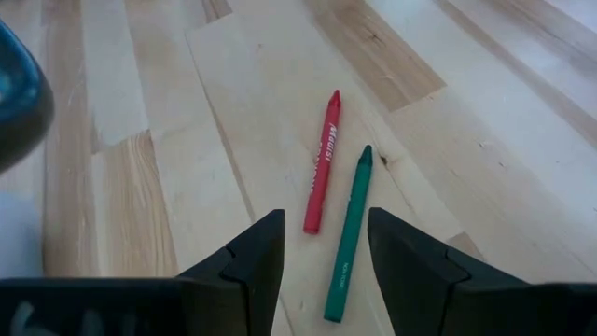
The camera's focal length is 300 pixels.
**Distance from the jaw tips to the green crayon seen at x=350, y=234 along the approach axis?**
Roughly 26 mm.

